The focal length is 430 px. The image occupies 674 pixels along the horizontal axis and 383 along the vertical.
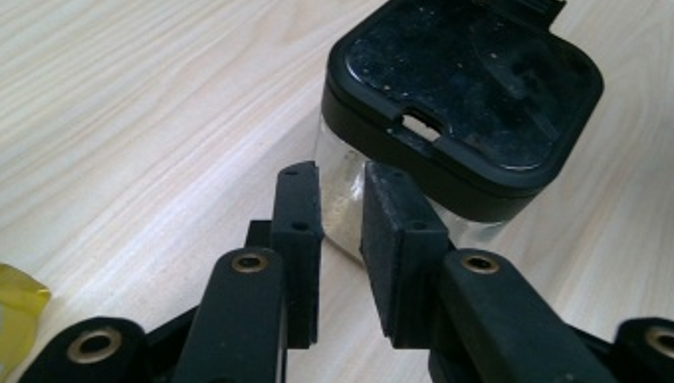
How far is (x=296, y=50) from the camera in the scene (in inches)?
10.29

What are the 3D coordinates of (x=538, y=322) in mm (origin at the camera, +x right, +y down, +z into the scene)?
(28, 18, 62)

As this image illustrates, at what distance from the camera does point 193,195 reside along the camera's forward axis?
0.644ft

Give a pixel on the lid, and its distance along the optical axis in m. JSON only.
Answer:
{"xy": [464, 82], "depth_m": 0.131}

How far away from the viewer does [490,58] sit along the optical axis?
0.455 feet

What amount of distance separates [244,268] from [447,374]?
0.039 m

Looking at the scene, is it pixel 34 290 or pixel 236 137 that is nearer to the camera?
pixel 34 290

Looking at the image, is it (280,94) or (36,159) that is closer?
(36,159)

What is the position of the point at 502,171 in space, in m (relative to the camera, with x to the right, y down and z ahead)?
(0.043, -0.005, 0.115)

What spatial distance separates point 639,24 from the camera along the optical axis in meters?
0.331

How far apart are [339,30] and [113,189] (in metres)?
0.170

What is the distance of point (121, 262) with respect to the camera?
17.3 centimetres

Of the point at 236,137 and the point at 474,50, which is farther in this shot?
the point at 236,137

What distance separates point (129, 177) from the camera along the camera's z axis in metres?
0.196

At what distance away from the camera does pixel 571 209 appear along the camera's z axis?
0.744 ft

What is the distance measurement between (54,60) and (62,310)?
0.477 ft

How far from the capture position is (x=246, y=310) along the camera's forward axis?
0.201 ft

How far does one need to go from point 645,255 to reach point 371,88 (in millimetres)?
180
